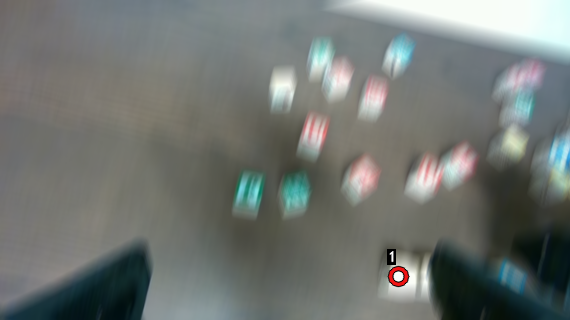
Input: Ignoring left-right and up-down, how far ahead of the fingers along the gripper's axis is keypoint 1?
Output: 15.4 cm.
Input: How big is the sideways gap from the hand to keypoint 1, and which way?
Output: Right 12.1 cm.
